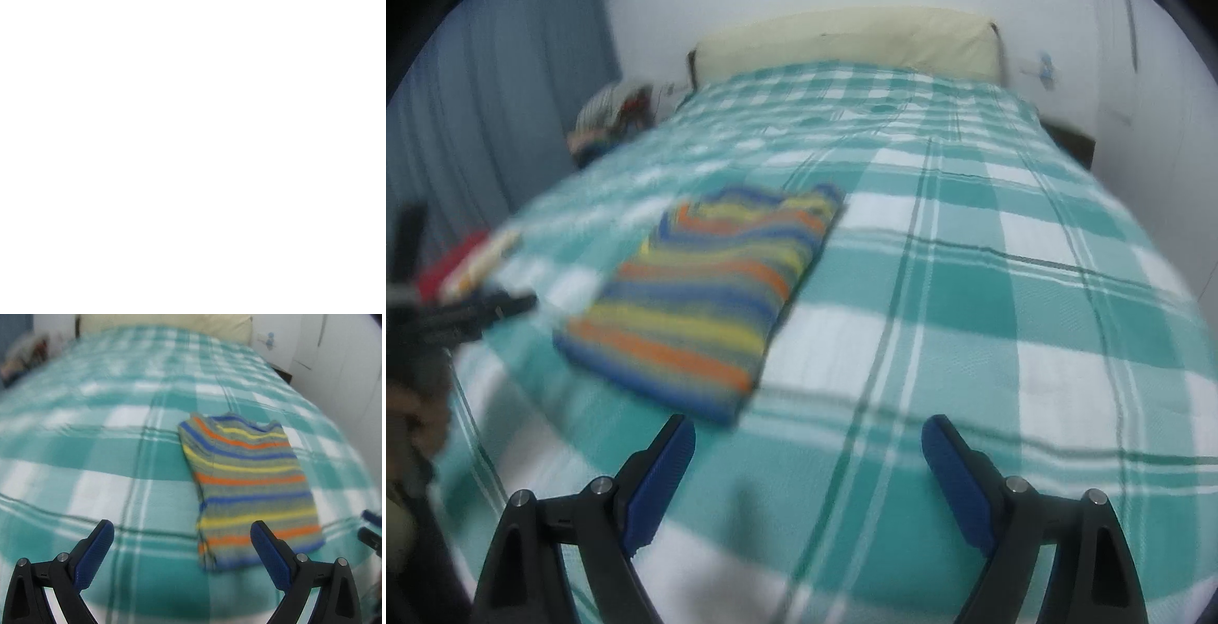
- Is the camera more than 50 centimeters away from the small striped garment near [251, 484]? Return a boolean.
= False
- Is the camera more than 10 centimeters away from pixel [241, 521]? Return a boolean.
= True
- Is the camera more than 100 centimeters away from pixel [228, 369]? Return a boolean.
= False
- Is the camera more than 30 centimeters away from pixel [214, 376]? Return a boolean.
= True
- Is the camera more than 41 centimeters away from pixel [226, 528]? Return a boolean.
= False
